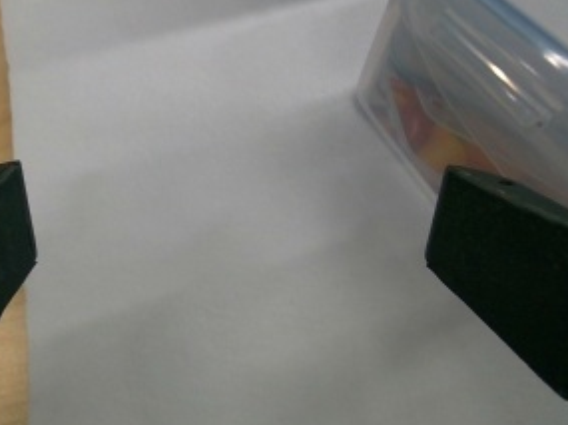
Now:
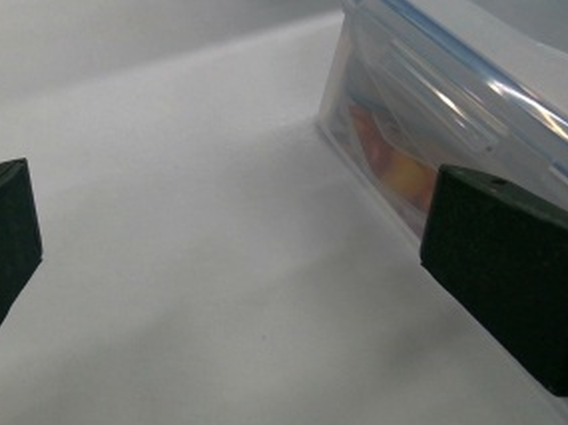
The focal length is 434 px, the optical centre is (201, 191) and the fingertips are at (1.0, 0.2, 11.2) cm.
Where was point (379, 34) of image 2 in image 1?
[432, 4]
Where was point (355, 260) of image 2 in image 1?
[372, 243]
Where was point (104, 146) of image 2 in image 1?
[139, 111]
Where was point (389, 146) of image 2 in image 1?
[430, 121]
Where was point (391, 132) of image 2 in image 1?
[434, 106]
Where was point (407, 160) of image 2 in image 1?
[448, 135]
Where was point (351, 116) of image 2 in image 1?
[392, 90]
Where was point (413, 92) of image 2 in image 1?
[463, 65]
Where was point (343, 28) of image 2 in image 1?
out of view
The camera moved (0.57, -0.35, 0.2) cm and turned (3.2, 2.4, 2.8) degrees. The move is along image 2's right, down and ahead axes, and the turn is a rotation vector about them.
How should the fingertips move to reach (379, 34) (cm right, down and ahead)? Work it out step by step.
In image 1: (432, 4)
Lens distortion: small
Corrected for the turn = (432, 4) rotated by (-3.2, -2.4, -2.8) degrees = (396, 25)
Disparity in x = 396 - 379 = 17 px
Pixels from centre = 396 - 201 = 195 px
Depth = (focal length * move right - pixels from centre * move ahead) / disparity = (434 * 0.57 - 195 * 0.2) / 17 = (247.38 - 39) / 17 = 208.38 / 17 = 12.3 cm
Right of the camera = (x - centre x) * depth / focal length = (379 - 201) * 12.3 / 434 = 5.0 cm
Down from the camera = (y - centre y) * depth / focal length = (34 - 191) * 12.3 / 434 = -4.4 cm
Offset = (right, down, depth) - fingertips = (5.0, -4.4, 12.3) - (1.0, 0.2, 11.2) = (4.0, -4.6, 1.1) cm
If I closed now, would that point be between the fingertips? no
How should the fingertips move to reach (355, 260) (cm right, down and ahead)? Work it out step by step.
In image 1: (372, 243)
Lens distortion: small
Corrected for the turn = (372, 243) rotated by (-3.2, -2.4, -2.8) degrees = (355, 259)
Disparity in y = 259 - 260 = -1 px, too small to triangulate
Depth by eye ~ 14.6 cm
Right of the camera = (x - centre x) * depth / focal length = (355 - 201) * 14.6 / 434 = 5.2 cm
Down from the camera = (y - centre y) * depth / focal length = (260 - 191) * 14.6 / 434 = 2.3 cm
Offset = (right, down, depth) - fingertips = (5.2, 2.3, 14.6) - (1.0, 0.2, 11.2) = (4.2, 2.1, 3.4) cm
If I closed now, would that point be between the fingertips? no
